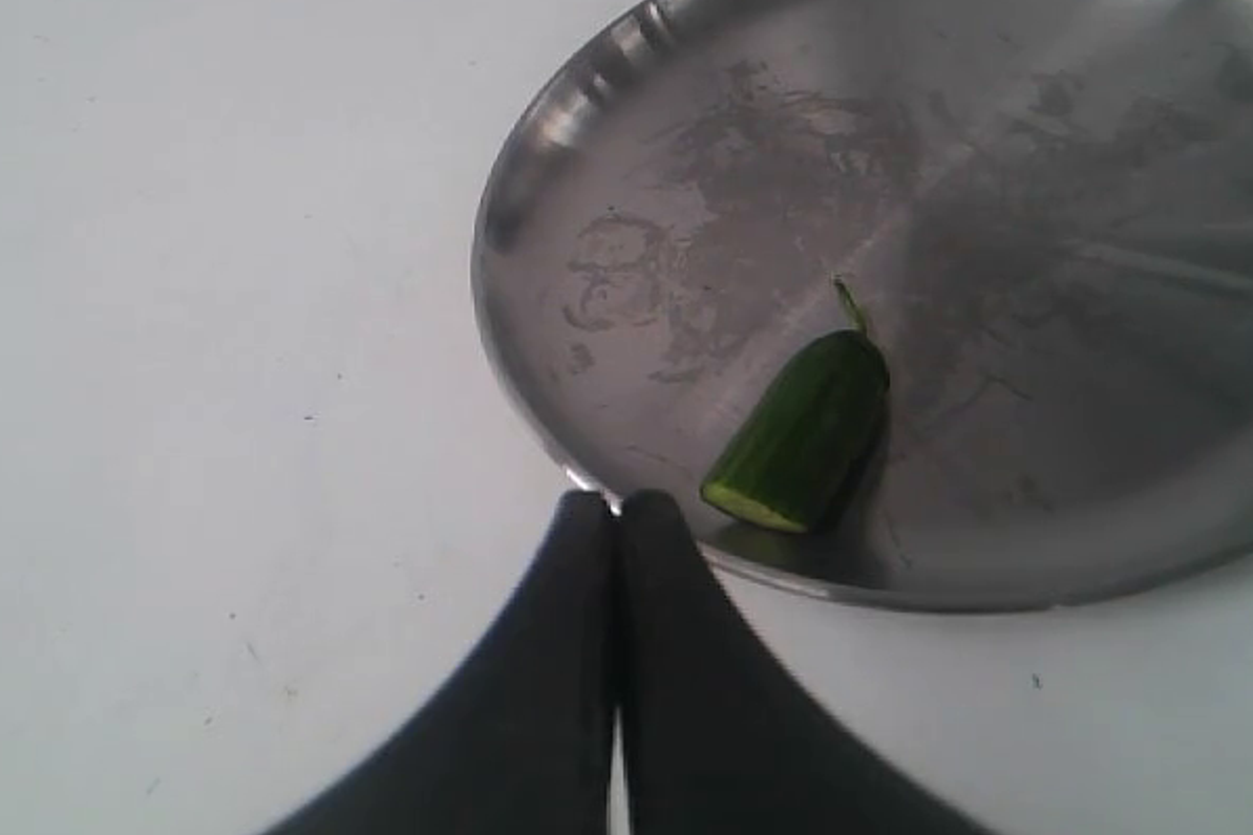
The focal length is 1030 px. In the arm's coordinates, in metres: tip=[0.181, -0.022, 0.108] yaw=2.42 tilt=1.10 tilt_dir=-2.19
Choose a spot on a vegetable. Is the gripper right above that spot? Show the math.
Vegetable: pixel (802, 435)
Where the gripper would land: (726, 820)
Error right in the image ~ 0.025 m
Error up in the image ~ 0.061 m
Image right, in the arm's axes = (cos(yaw), sin(yaw)) = (cos(2.42), sin(2.42)) = (-0.751, 0.661)
Image up, in the arm's axes = (-sin(yaw), cos(yaw)) = (-0.661, -0.751)
Move = error right * image right + error up * image up = 0.025 * (-0.751, 0.661) + 0.061 * (-0.661, -0.751) = (-0.059, -0.029) m
Target = tip + move = (0.181, -0.022) + (-0.059, -0.029) = (0.122, -0.051) m
Distance to move = sqrt((-0.059)**2 + (-0.029)**2) = 0.066 m
Lined up (within 0.02 m)? 0.066 >= 0.02, so no
